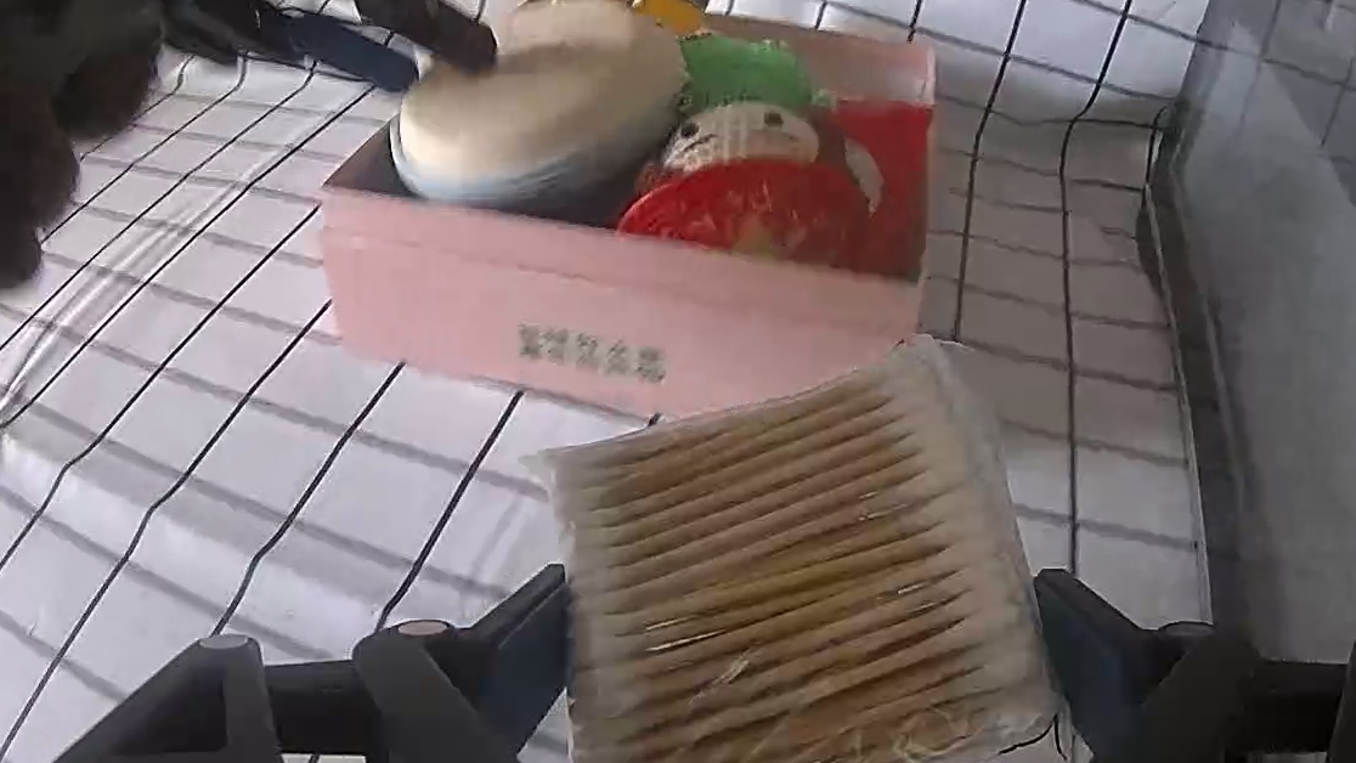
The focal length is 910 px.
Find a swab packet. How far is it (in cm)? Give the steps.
Location: (796, 593)
Edge pixels: (574, 652), (1018, 534)
Size in the image = √((1018 − 574)² + (652 − 534)²) = 459 px
True size ≈ 5.9 cm
Depth = focal length × true size ÷ size in the image = 910 × 5.9 ÷ 459 = 11.7 cm
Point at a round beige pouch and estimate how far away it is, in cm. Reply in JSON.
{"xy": [534, 116], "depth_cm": 26.1}
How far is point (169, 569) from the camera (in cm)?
21.4
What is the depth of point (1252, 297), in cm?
28.1
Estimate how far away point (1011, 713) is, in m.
0.103
